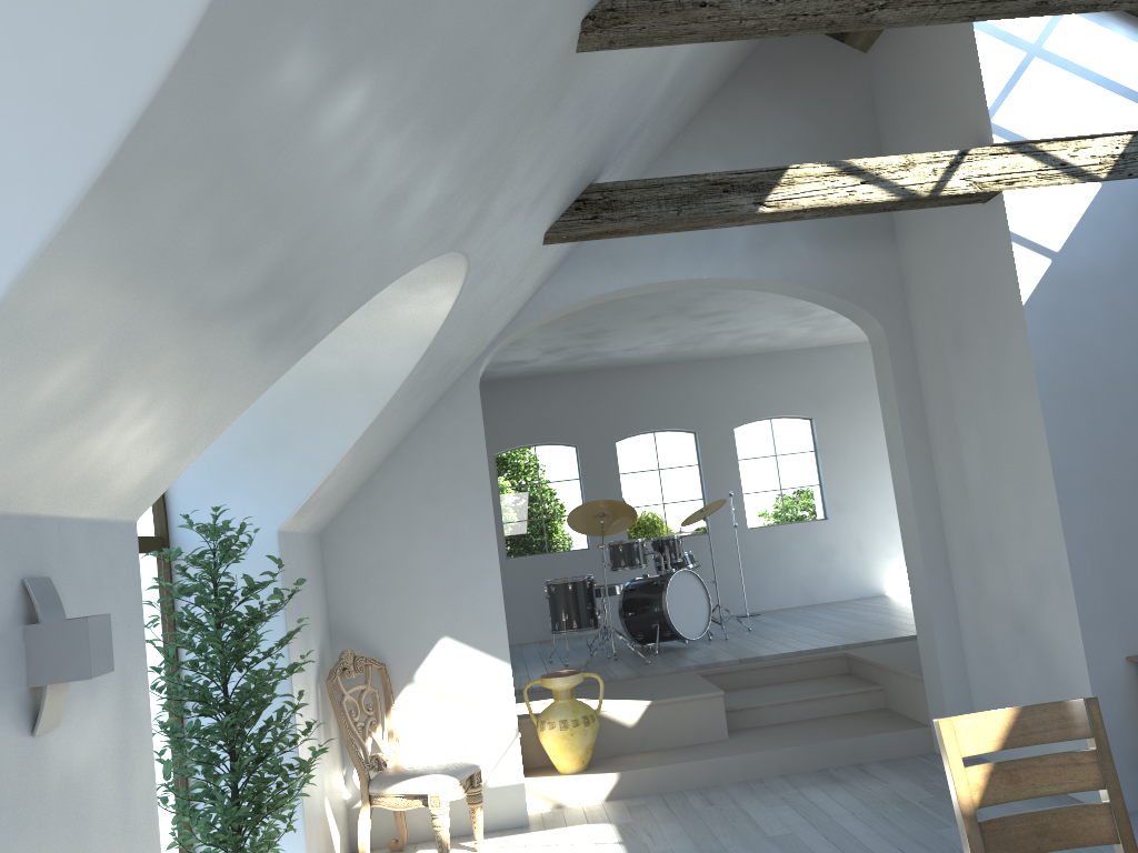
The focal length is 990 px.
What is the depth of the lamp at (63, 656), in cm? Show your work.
Endpoints: (34, 577), (46, 733)
True span ≈ 33.5 cm
Span in pixels = √((46 - 34)² + (733 - 577)²) = 156 px
Depth = focal length × true span / span in pixels = 990 × 33.5 / 156 = 212.6 cm
